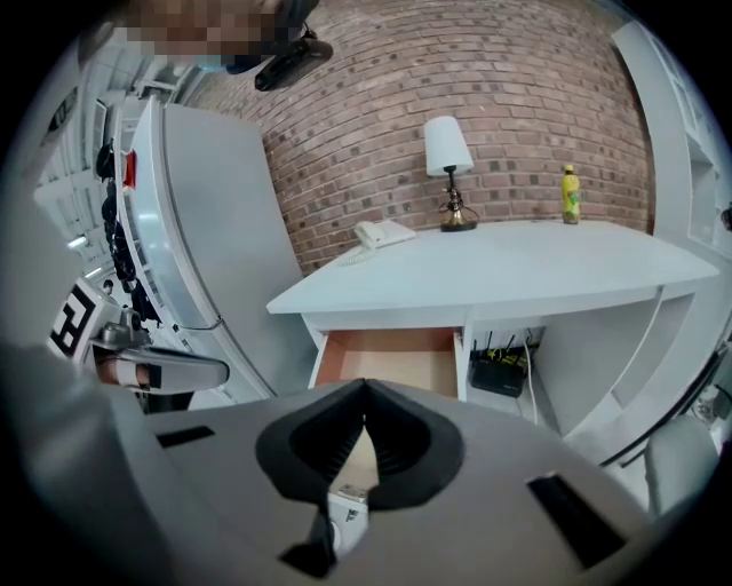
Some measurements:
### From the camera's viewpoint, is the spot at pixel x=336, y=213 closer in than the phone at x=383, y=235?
Nope.

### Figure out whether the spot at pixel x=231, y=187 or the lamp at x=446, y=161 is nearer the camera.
lamp at x=446, y=161

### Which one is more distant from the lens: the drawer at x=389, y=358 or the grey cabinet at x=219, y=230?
grey cabinet

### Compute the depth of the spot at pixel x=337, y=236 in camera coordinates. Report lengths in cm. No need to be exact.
84

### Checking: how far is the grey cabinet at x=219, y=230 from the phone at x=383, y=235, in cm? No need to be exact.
58

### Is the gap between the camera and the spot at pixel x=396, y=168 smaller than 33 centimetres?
Nope.

